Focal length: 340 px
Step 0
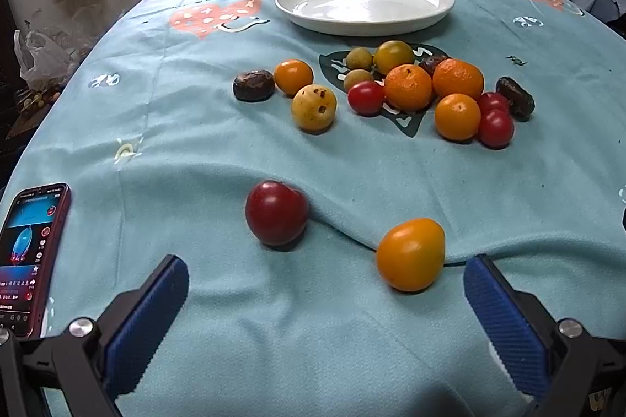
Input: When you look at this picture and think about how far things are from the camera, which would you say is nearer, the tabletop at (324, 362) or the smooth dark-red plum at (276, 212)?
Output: the tabletop
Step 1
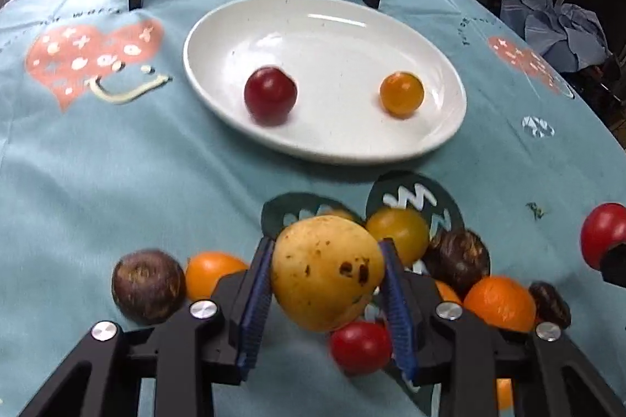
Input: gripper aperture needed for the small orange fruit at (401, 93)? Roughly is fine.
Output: 39 mm
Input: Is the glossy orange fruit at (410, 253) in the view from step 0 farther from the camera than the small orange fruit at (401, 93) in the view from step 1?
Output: nope
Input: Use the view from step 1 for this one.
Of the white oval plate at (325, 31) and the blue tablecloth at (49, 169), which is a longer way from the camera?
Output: the white oval plate
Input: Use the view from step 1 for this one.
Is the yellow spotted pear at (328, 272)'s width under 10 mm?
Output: nope
